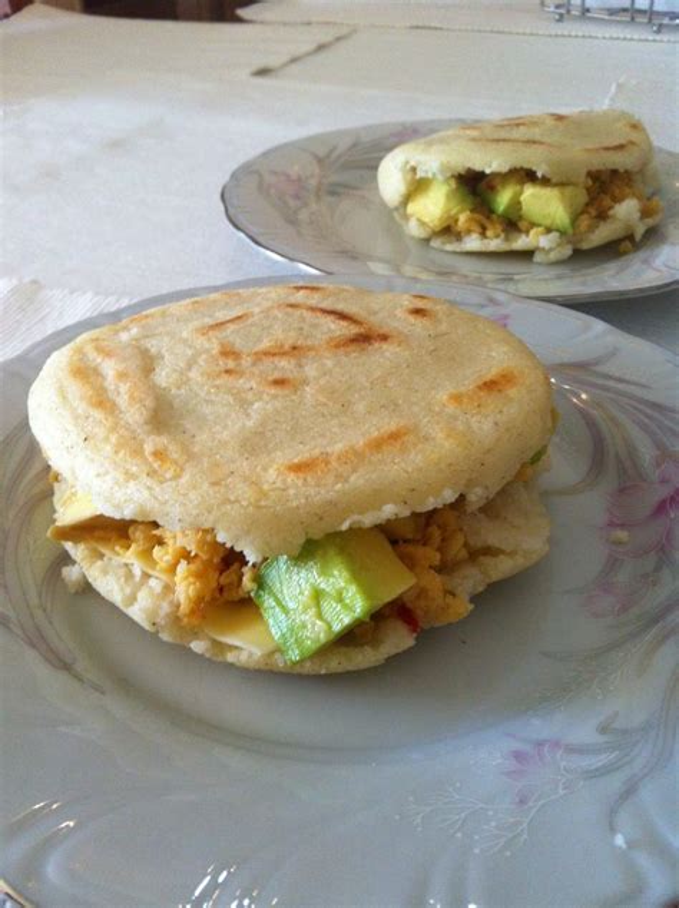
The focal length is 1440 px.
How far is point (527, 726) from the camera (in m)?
0.275
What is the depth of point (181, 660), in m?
0.293
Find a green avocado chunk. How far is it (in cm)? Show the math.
Position in the image: (327, 589)
Endpoints: (267, 622), (393, 553)
Size in pixels = √((393 − 267)² + (622 − 553)²) = 144 px
True size ≈ 2.8 cm
Depth = focal length × true size ÷ size in pixels = 1440 × 2.8 ÷ 144 = 28.0 cm
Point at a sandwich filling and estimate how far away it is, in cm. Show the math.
Position in the image: (300, 582)
Endpoints: (50, 534), (536, 556)
Size in pixels = √((536 − 50)² + (556 − 534)²) = 486 px
True size ≈ 9.8 cm
Depth = focal length × true size ÷ size in pixels = 1440 × 9.8 ÷ 486 = 29.0 cm
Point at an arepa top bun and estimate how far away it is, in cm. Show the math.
Position in the image: (291, 413)
Endpoints: (33, 421), (549, 400)
Size in pixels = √((549 − 33)² + (421 − 400)²) = 516 px
True size ≈ 10.8 cm
Depth = focal length × true size ÷ size in pixels = 1440 × 10.8 ÷ 516 = 30.1 cm
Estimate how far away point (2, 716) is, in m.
0.268
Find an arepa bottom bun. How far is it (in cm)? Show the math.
Position in the image: (388, 635)
Endpoints: (126, 613), (543, 553)
Size in pixels = √((543 − 126)² + (613 − 553)²) = 421 px
True size ≈ 8.9 cm
Depth = focal length × true size ÷ size in pixels = 1440 × 8.9 ÷ 421 = 30.4 cm
